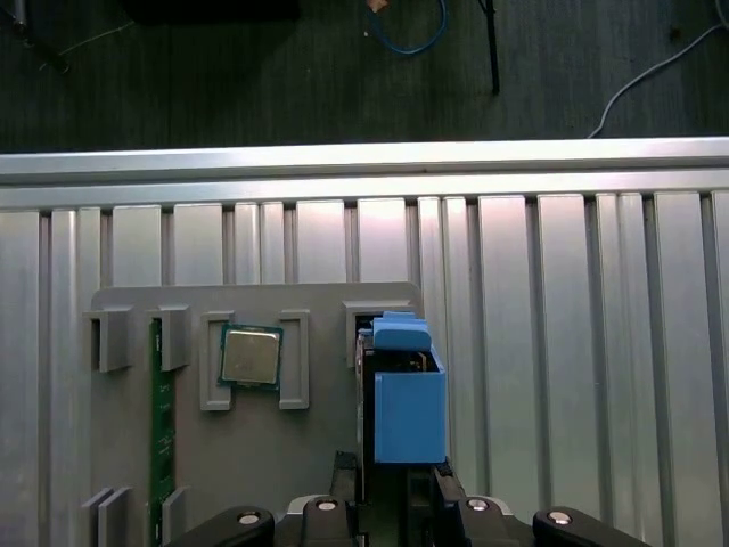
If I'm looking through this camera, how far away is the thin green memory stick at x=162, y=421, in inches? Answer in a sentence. The distance from the camera to the thin green memory stick at x=162, y=421 is 10.3 inches.
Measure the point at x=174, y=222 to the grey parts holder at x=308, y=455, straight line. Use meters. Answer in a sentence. As the crow flies, the point at x=174, y=222 to the grey parts holder at x=308, y=455 is 0.170 meters.
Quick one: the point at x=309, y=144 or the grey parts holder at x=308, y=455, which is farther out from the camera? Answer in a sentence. Ranking the grey parts holder at x=308, y=455 and the point at x=309, y=144 by depth, the farther comes out as the point at x=309, y=144.
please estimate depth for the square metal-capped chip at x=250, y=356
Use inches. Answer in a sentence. Seen from the camera, the square metal-capped chip at x=250, y=356 lies at a depth of 10.5 inches.
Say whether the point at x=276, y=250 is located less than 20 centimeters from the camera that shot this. no
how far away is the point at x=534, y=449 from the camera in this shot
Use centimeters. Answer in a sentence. Relative to the camera, the point at x=534, y=449 sits at a depth of 28.8 centimeters.
